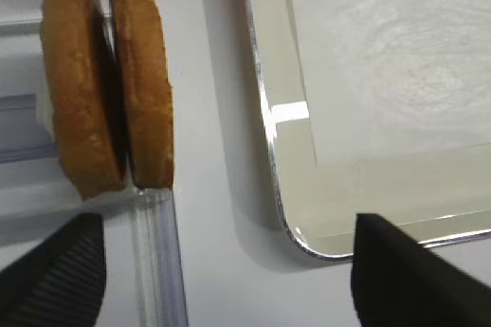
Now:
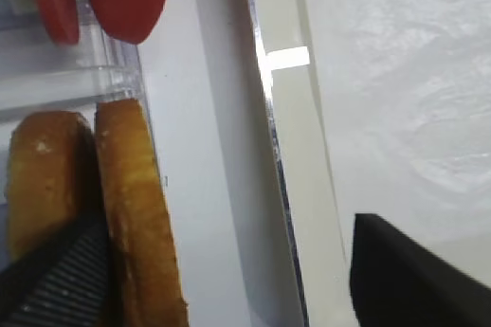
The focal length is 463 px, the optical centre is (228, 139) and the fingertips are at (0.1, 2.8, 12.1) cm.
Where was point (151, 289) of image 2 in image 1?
[145, 67]
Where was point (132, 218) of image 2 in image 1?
[134, 17]
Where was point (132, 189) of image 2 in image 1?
[135, 1]
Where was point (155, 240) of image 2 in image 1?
[150, 31]
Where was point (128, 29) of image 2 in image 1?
out of view
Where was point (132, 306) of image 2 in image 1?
[130, 83]
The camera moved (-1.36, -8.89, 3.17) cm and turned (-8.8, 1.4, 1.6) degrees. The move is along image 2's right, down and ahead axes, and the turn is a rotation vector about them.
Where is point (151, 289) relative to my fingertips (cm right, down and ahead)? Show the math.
Match in image 1: (145, 67)
Lens distortion: small
Corrected for the turn = (145, 67) rotated by (8.8, -1.4, -1.6) degrees = (127, -6)
Shift in y = -6 - 289 = -295 px
Pixels from centre = -6 - 139 = -145 px
Depth = (focal length * move down - pixels from centre * move ahead) / shift = (463 * (-8.89) - (-145) * 3.17) / (-295) = (-4116.07 - (-459.65)) / (-295) = -3656.42 / (-295) = 12.4 cm
Right of the camera = (x - centre x) * depth / focal length = (151 - 228) * 12.4 / 463 = -2.1 cm
Down from the camera = (y - centre y) * depth / focal length = (289 - 139) * 12.4 / 463 = 4.0 cm
From the fingertips = (right, down, depth) - fingertips = (-2.1, 4.0, 12.4) - (0.1, 2.8, 12.1) = (-2.2, 1.2, 0.3) cm
Would the fingertips close on that exact spot? maybe
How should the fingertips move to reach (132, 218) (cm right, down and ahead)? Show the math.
Match in image 1: (134, 17)
Lens distortion: small
Corrected for the turn = (134, 17) rotated by (8.8, -1.4, -1.6) degrees = (112, -61)
Shift in y = -61 - 218 = -279 px
Pixels from centre = -61 - 139 = -200 px
Depth = (focal length * move down - pixels from centre * move ahead) / shift = (463 * (-8.89) - (-200) * 3.17) / (-279) = (-4116.07 - (-634)) / (-279) = -3482.07 / (-279) = 12.5 cm
Right of the camera = (x - centre x) * depth / focal length = (132 - 228) * 12.5 / 463 = -2.6 cm
Down from the camera = (y - centre y) * depth / focal length = (218 - 139) * 12.5 / 463 = 2.1 cm
From the fingertips = (right, down, depth) - fingertips = (-2.6, 2.1, 12.5) - (0.1, 2.8, 12.1) = (-2.7, -0.7, 0.4) cm
Would the fingertips close on that exact spot? maybe
